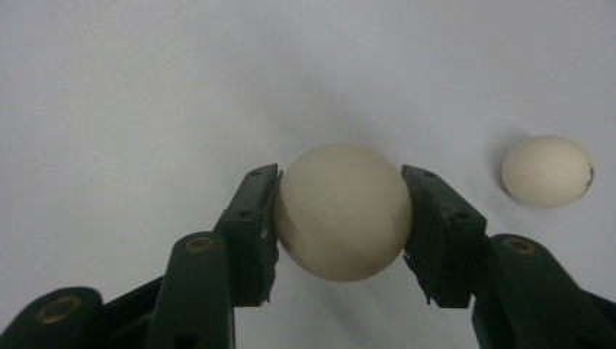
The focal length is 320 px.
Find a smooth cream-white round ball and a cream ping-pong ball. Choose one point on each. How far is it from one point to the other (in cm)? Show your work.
Smooth cream-white round ball: at (548, 167), depth ~ 16.0 cm
Cream ping-pong ball: at (343, 197), depth ~ 6.7 cm
Difference across the image ~ 11.5 cm
Depth difference = 16.0 - 6.7 = 9.3 cm
Total distance = sqrt(difference across the image**2 + depth difference**2) = sqrt(11.5**2 + 9.3**2) = 14.8 cm
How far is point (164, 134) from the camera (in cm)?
17.6
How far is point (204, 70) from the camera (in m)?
0.186
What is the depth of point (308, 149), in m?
0.183
